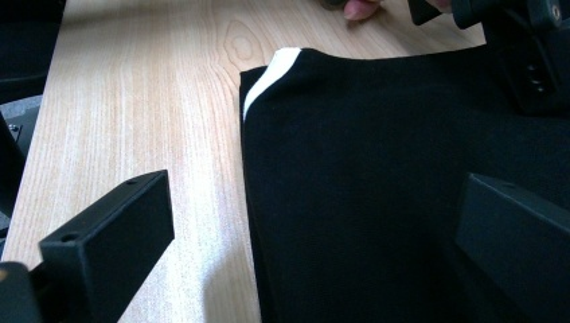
From the viewpoint of this photo, pixel x=100, y=98 is 17 cm away.
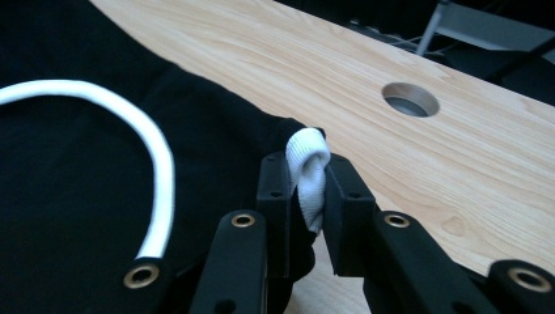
From the viewpoint of this photo, pixel x=355, y=127 is 22 cm away.
